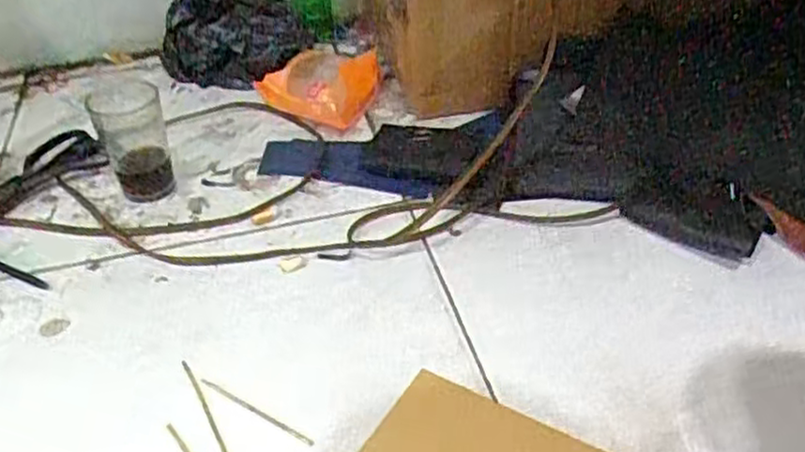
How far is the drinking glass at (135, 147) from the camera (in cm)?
72.3
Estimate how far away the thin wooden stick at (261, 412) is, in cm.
53.7
